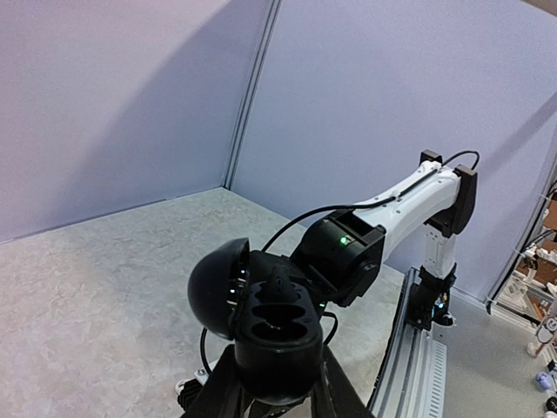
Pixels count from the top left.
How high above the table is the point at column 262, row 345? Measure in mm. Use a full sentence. Measured up from the table, the point at column 262, row 345 is at 316mm.
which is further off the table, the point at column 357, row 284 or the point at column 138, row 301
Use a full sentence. Of the point at column 357, row 284 and the point at column 138, row 301, the point at column 357, row 284 is higher.
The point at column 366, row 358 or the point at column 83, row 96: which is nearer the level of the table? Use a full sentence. The one that's lower is the point at column 366, row 358.
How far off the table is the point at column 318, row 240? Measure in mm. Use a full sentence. Measured up from the table, the point at column 318, row 240 is at 243mm.
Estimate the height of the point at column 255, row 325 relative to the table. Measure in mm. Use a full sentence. Measured up from the table, the point at column 255, row 325 is at 316mm.
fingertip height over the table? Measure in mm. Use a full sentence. To bring its tips level with the table, the hand must descend 291mm.
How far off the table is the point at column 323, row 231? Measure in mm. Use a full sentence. Relative to the table, the height of the point at column 323, row 231 is 252mm.
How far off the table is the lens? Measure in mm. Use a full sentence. The camera is 371mm above the table.
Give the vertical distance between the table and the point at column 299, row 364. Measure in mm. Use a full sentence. Measured up from the table, the point at column 299, row 364 is at 314mm.
